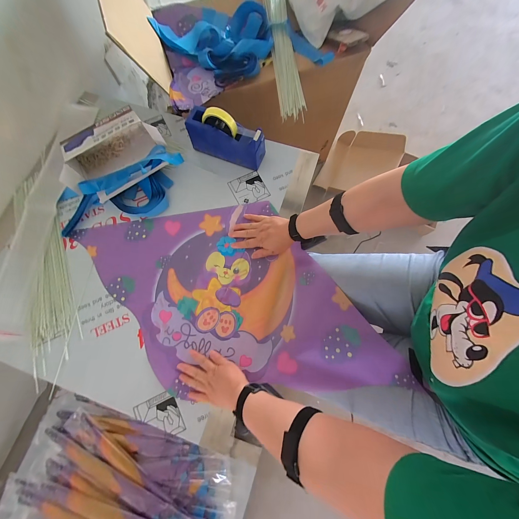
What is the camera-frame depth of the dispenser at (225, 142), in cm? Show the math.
Opposite edges: (184, 121), (265, 150)
True span across the line of sight ≈ 22.9 cm
Span in the image = √((265 - 184)² + (150 - 121)²) = 86 px
Focal length ≈ 220 px
Distance from the camera = focal length × true span / span in the image = 220 × 22.9 / 86 = 58.6 cm
